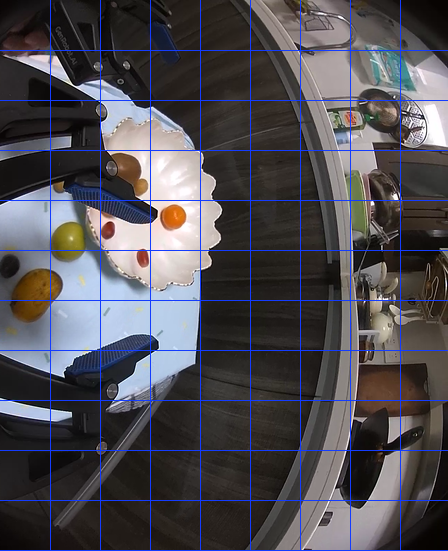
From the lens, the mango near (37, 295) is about 17.2 cm away.
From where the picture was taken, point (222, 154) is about 50.8 cm away.
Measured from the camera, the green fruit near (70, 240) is 20.2 cm away.
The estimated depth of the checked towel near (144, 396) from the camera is 32.3 cm.
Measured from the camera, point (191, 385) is 42.7 cm away.
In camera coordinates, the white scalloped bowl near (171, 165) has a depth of 36.5 cm.
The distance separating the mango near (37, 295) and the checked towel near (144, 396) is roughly 25.3 cm.
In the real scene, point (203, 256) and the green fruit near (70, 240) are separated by 23.5 cm, point to point.
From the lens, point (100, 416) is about 6.6 cm away.
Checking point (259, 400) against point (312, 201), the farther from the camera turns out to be point (312, 201).
